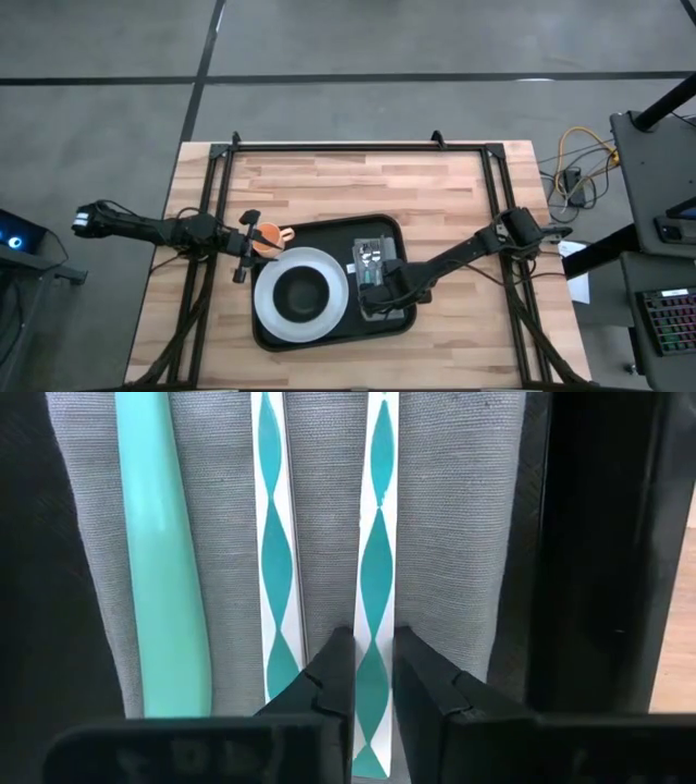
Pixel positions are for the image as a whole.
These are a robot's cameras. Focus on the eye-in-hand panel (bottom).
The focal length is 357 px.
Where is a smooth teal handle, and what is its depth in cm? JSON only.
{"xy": [158, 555], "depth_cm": 8.7}
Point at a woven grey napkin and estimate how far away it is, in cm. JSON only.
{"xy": [446, 522], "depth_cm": 8.3}
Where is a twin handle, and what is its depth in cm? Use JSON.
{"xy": [272, 533], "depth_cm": 8.6}
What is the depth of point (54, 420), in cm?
8.7
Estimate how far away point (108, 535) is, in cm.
9.3
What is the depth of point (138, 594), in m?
0.091
